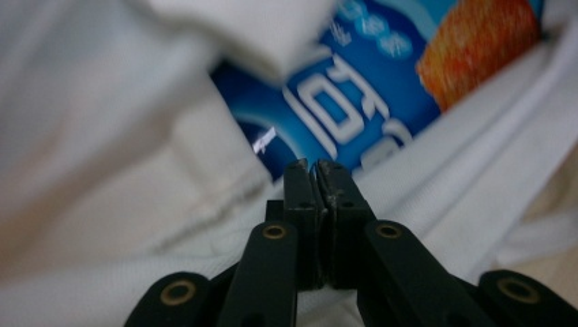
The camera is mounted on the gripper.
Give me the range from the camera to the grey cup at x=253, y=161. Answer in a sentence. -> I can't spot any grey cup.
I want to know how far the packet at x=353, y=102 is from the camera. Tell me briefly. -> 13.5 cm from the camera.
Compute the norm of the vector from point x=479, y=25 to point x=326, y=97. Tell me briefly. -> Somewhere around 8.8 cm.
